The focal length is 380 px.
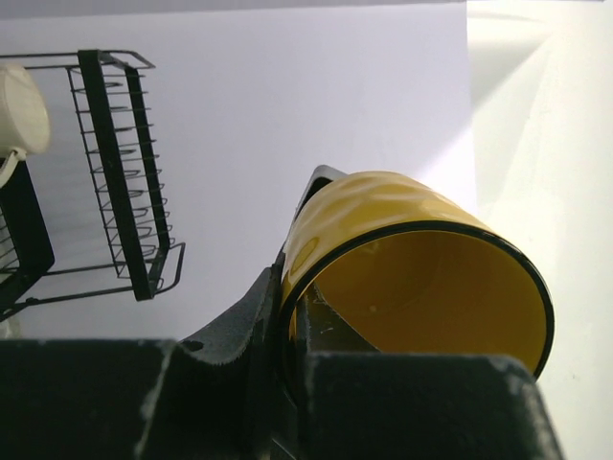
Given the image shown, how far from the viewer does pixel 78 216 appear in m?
0.63

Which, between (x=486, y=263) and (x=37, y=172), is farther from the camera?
(x=37, y=172)

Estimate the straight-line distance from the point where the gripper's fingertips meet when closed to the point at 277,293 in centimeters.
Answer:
3.4

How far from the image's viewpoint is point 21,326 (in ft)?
1.92

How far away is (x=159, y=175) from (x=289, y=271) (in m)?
0.60

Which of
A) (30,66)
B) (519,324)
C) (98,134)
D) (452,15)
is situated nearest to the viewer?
(519,324)

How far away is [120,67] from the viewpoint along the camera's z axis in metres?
0.46

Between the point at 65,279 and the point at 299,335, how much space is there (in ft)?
2.23

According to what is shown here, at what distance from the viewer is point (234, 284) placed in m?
0.69

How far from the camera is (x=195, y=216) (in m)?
0.67

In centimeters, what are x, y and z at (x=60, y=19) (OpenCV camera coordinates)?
(-40.6, -35.4, 61.6)

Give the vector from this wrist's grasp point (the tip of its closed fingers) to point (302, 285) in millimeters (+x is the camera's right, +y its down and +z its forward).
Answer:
(5, -3, -42)

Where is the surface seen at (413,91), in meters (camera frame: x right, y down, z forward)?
(0.216, -0.281, 0.744)

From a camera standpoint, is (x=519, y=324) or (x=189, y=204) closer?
(x=519, y=324)

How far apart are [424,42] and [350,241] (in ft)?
2.55

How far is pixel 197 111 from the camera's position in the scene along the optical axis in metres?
0.67

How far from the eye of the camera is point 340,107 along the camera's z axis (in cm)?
71.5

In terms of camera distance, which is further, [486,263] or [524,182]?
[524,182]

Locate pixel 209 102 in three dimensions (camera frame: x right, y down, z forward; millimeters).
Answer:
(-172, -233, 668)

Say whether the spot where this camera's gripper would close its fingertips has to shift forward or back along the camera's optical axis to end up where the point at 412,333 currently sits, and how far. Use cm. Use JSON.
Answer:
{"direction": "forward", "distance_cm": 1.9}

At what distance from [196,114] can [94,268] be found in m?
0.32

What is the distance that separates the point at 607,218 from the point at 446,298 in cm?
101.2

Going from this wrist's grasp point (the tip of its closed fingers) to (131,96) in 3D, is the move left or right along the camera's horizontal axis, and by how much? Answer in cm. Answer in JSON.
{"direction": "left", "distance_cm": 24.3}

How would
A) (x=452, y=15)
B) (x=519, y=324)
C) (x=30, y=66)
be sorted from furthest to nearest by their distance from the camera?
(x=452, y=15), (x=30, y=66), (x=519, y=324)

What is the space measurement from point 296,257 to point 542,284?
0.247ft

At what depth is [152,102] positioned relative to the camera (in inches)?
25.56

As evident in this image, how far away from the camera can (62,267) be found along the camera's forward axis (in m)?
0.63
